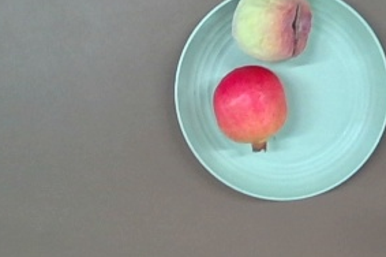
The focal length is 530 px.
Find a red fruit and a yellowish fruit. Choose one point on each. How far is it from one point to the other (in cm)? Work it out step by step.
Red fruit: at (250, 105), depth ≈ 49.7 cm
Yellowish fruit: at (273, 23), depth ≈ 48.9 cm
Difference in the image plane ≈ 7.8 cm
Depth difference = 49.7 - 48.9 = 0.8 cm
Distance = √(difference in the image plane² + depth difference²) = √(7.8² + 0.8²) = 7.8 cm
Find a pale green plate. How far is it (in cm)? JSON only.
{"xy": [345, 88], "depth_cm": 56.9}
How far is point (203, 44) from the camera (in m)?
0.556
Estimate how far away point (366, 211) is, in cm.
58.9
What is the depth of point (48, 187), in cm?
59.9
